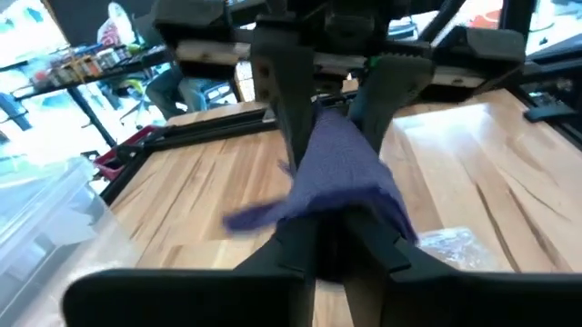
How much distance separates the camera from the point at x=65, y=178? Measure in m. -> The depth is 0.304m.
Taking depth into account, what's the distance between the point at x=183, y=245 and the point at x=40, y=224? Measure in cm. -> Around 17.0cm.
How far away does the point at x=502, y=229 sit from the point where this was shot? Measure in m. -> That's 0.304m.
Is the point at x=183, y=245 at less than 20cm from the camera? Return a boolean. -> False
